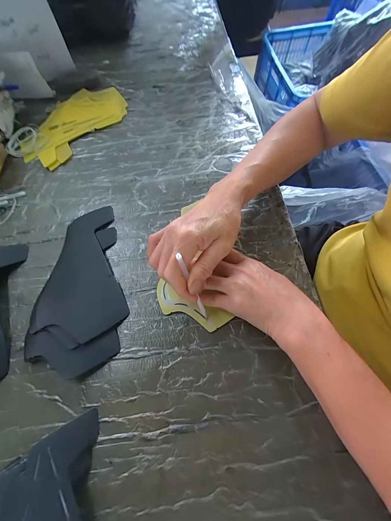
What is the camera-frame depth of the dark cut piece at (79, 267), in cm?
31.0
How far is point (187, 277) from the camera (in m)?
0.25
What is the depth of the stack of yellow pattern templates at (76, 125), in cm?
43.7
